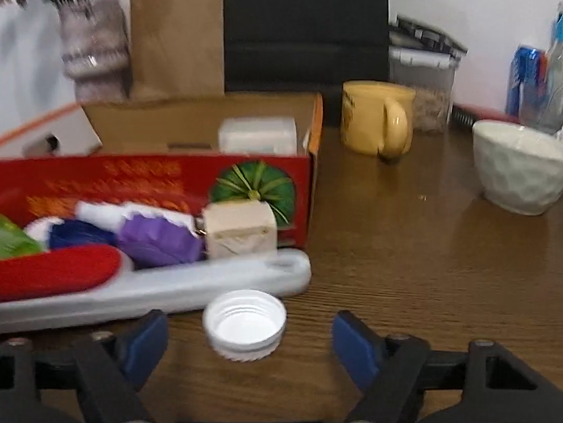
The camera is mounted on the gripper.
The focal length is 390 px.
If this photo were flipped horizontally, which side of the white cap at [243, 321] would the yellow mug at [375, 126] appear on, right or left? left
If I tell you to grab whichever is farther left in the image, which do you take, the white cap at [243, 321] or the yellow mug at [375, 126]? the white cap
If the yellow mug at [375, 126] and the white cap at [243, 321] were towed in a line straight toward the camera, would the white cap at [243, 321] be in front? yes
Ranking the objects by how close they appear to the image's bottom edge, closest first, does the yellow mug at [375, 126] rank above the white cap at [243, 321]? no
